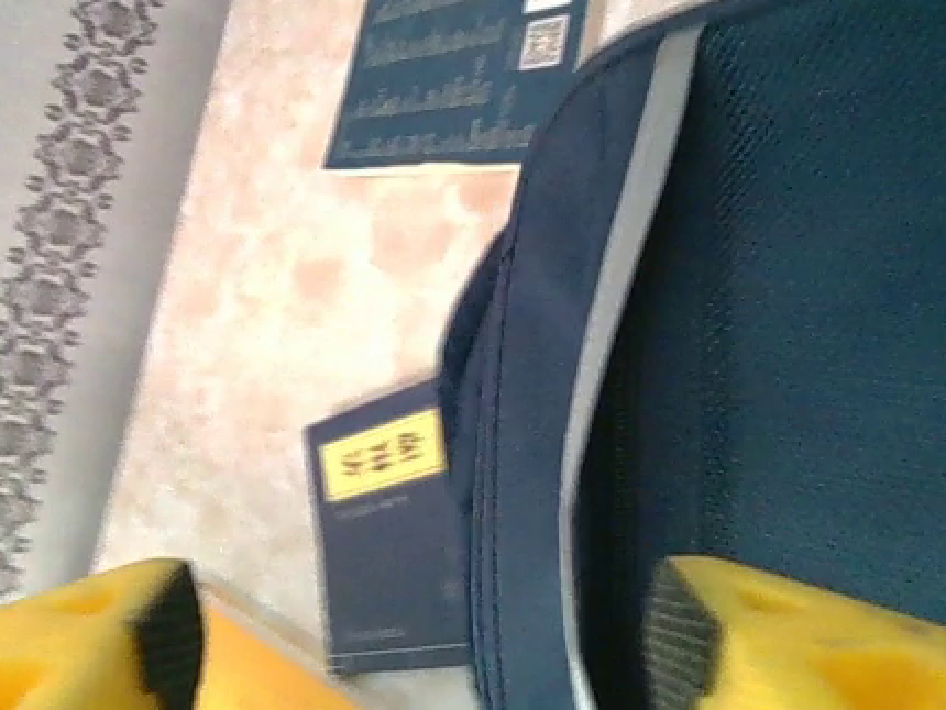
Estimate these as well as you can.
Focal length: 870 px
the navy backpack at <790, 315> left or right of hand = right
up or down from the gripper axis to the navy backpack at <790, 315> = down
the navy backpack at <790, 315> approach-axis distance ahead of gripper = 13.2 centimetres
